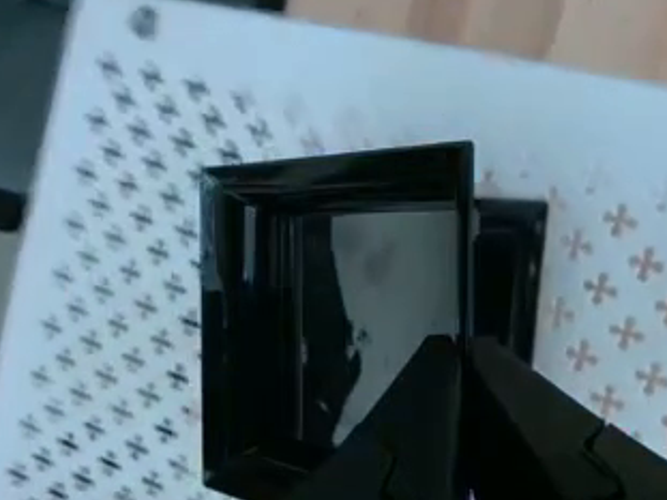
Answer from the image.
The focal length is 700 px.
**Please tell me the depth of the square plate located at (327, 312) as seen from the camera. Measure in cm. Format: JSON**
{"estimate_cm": 15.2}

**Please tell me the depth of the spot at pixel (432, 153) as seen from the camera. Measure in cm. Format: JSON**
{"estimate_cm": 12.0}

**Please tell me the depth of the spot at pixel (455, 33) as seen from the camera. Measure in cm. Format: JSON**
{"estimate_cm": 32.8}

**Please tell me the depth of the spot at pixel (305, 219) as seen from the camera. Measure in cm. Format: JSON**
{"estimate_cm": 15.4}

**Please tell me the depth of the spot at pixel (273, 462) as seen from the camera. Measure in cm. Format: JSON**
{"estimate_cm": 14.1}

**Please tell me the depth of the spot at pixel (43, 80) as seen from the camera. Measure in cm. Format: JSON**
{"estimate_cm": 74.0}

